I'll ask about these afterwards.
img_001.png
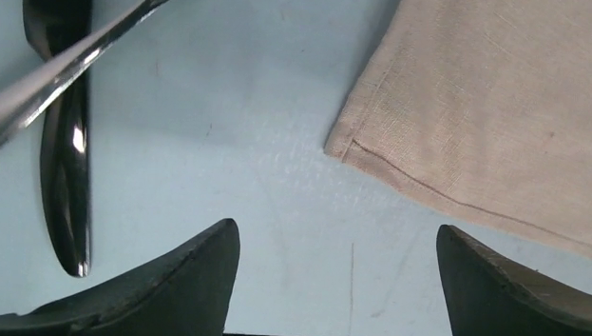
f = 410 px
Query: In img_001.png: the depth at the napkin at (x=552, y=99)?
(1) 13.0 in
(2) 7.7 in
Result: 2
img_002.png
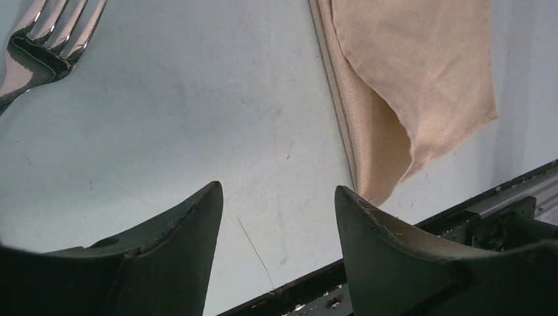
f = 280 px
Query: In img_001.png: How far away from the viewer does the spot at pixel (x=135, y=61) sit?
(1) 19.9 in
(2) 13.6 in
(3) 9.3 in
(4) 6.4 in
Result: 4
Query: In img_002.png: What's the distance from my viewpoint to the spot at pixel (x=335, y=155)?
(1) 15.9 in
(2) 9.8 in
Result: 2
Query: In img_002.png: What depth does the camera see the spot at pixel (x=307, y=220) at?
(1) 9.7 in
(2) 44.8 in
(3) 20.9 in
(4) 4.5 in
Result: 1
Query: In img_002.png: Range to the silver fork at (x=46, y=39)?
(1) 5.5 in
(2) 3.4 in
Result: 1
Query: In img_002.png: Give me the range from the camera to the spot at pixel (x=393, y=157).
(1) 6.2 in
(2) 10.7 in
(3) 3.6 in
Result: 2
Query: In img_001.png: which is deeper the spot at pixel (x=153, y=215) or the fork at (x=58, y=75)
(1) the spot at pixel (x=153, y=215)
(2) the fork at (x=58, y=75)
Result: 1
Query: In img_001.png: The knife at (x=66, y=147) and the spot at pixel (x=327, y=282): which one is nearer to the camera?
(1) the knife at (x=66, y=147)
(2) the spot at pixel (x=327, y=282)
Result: 1
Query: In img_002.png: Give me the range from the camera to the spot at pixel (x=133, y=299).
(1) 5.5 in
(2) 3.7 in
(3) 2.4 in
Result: 3
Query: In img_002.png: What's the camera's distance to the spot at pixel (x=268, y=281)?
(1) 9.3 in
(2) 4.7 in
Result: 1
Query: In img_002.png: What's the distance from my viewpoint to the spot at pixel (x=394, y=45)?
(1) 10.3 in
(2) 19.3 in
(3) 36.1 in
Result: 1
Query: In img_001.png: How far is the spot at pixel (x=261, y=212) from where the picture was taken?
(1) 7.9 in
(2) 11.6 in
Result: 1
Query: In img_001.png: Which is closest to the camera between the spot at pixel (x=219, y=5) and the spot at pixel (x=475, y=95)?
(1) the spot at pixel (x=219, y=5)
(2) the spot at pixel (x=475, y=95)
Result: 1
